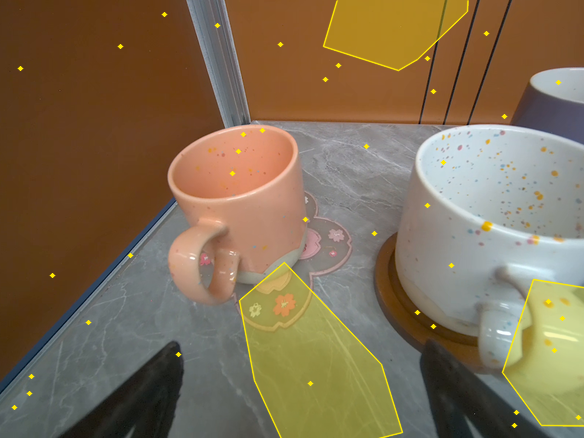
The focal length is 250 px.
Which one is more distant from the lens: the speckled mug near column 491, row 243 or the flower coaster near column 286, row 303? flower coaster
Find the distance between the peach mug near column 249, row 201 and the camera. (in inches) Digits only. 5.6
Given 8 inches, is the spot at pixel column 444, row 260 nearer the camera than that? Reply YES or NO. YES
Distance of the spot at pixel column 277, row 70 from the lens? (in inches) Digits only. 17.0
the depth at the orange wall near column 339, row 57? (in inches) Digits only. 15.3
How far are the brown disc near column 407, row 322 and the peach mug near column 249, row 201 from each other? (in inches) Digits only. 5.1
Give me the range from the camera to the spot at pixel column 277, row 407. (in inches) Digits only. 5.9
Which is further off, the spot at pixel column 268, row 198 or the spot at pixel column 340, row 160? spot at pixel column 340, row 160
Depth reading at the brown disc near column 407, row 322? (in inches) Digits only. 6.4
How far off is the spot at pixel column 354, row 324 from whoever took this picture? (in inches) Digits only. 7.0
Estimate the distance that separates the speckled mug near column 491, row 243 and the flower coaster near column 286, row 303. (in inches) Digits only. 5.5
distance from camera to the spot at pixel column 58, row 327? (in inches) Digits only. 10.3
